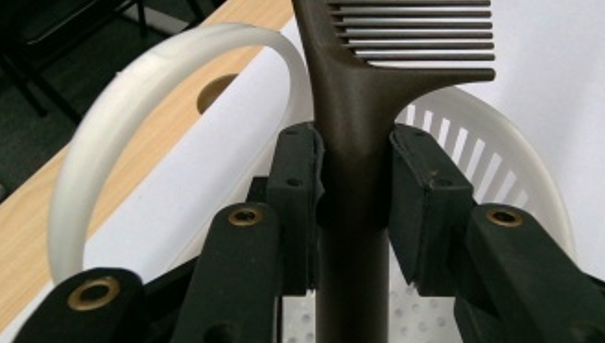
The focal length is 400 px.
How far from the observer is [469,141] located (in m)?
0.13

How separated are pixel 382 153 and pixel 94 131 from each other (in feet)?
0.21

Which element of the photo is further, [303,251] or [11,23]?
[11,23]

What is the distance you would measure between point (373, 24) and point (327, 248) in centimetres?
5.8

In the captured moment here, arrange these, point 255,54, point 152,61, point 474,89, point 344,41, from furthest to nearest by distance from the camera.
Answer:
1. point 255,54
2. point 474,89
3. point 344,41
4. point 152,61

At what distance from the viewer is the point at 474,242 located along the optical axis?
0.07 meters

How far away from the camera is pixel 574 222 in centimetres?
19.3

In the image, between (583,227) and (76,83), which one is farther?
(76,83)

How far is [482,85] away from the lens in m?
0.25

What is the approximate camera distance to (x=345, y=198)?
99mm

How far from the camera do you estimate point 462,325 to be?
76mm

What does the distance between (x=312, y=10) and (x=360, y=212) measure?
0.05 m

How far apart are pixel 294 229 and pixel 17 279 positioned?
0.25 metres

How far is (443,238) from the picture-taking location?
0.264 ft

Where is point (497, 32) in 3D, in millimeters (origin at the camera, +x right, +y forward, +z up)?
(139, 274, 99)

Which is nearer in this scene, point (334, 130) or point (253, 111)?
point (334, 130)

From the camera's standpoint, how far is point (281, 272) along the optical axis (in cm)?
6.9

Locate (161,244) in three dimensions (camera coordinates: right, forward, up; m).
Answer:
(-0.077, 0.225, -0.040)

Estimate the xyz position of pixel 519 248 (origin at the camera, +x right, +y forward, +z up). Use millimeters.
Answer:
(35, 64, -12)

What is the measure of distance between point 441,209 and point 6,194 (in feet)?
4.45

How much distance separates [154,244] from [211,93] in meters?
0.13

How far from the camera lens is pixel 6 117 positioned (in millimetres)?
1322

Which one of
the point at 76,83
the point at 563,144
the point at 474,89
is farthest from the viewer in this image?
the point at 76,83
